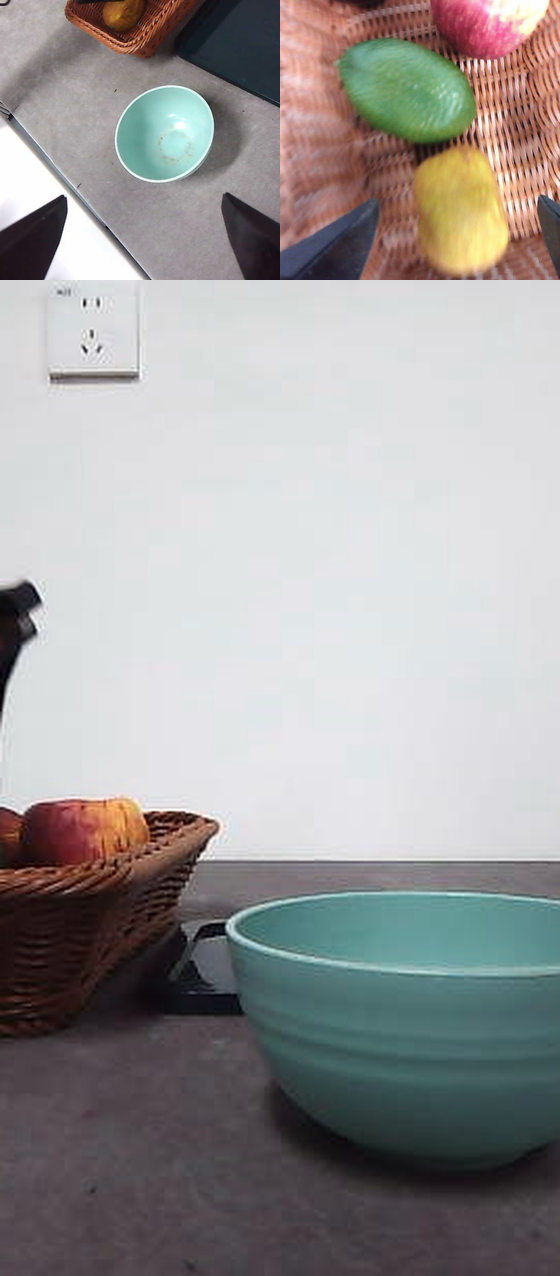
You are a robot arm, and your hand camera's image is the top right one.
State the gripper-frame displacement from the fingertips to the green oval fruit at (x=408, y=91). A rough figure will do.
left: 3 centimetres, then up: 5 centimetres, then forward: 4 centimetres

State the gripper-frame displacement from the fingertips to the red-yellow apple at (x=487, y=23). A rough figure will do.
right: 1 centimetre, then up: 8 centimetres, then forward: 5 centimetres

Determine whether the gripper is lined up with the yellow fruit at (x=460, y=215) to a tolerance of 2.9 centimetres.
yep

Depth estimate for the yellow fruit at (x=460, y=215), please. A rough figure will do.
14 centimetres

